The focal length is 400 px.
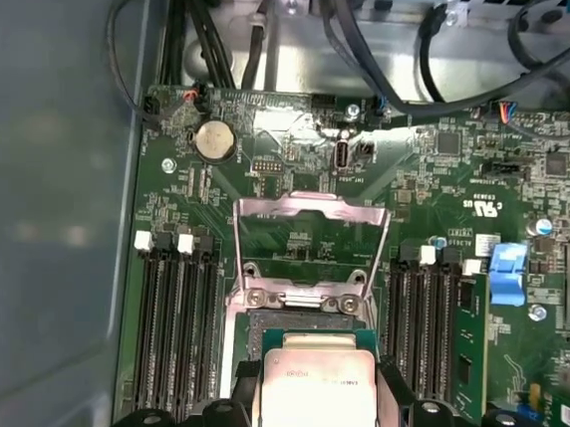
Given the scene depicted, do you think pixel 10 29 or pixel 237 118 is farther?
pixel 237 118

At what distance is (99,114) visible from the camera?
168 mm

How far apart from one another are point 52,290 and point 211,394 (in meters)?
0.094

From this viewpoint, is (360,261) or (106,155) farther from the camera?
(360,261)

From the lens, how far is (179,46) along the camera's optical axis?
23.1 cm

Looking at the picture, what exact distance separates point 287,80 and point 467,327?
0.161 metres

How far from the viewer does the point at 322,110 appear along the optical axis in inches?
8.27

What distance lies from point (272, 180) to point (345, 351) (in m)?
0.094

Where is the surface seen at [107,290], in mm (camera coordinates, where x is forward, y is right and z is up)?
(189, -84, -36)

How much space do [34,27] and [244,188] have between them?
0.111 m

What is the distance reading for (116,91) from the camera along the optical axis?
0.599 feet

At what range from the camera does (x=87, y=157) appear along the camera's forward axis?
0.528 feet

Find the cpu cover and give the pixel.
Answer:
(312, 207)

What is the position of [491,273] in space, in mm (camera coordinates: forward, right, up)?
(196, 105, -30)

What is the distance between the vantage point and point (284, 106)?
0.691 ft

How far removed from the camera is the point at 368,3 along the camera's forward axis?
226mm

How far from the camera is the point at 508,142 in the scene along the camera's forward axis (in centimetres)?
20.6
